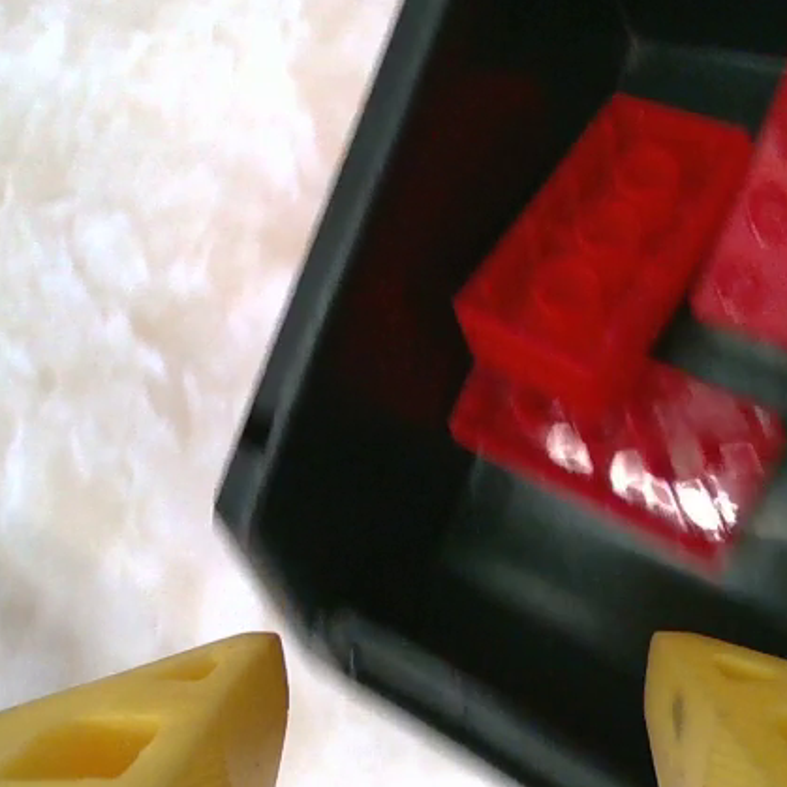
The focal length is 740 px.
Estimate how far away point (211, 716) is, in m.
0.069
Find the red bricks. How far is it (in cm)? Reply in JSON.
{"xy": [603, 262], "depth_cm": 15.1}
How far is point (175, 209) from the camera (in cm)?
25.2
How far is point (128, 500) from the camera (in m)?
0.247
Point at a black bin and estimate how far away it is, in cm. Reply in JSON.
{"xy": [340, 365], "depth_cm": 13.8}
